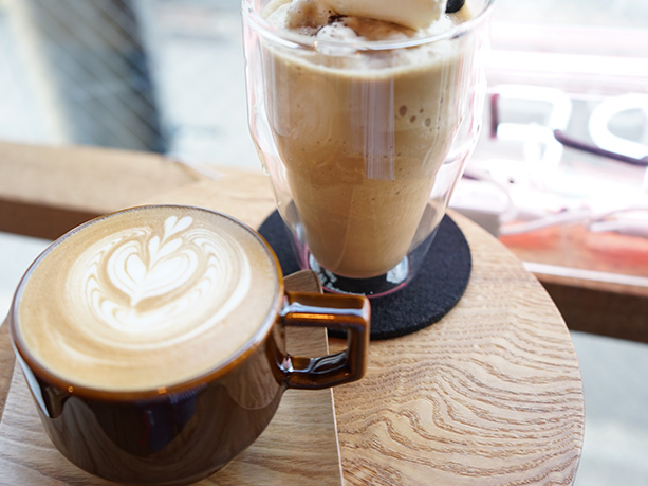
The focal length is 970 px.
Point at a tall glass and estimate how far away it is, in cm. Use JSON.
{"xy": [364, 135], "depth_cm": 36.4}
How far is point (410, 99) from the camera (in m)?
0.356
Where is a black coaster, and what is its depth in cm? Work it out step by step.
Location: (412, 295)
Opposite edges: (258, 230), (463, 291)
Apparent span = √((463 − 258)² + (291 − 230)²) = 214 px
Actual span ≈ 9.3 cm
Distance from the camera = focal length × actual span / apparent span = 970 × 9.3 / 214 = 42.2 cm
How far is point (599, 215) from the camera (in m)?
0.549
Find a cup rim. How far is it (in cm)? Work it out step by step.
Location: (145, 392)
Opposite edges: (14, 347), (282, 301)
Apparent span = √((282 − 14)² + (347 − 301)²) = 272 px
Actual span ≈ 8.5 cm
Distance from the camera = focal length × actual span / apparent span = 970 × 8.5 / 272 = 30.3 cm
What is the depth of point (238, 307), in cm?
32.5
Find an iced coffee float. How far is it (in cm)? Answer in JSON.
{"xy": [362, 93], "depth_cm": 35.1}
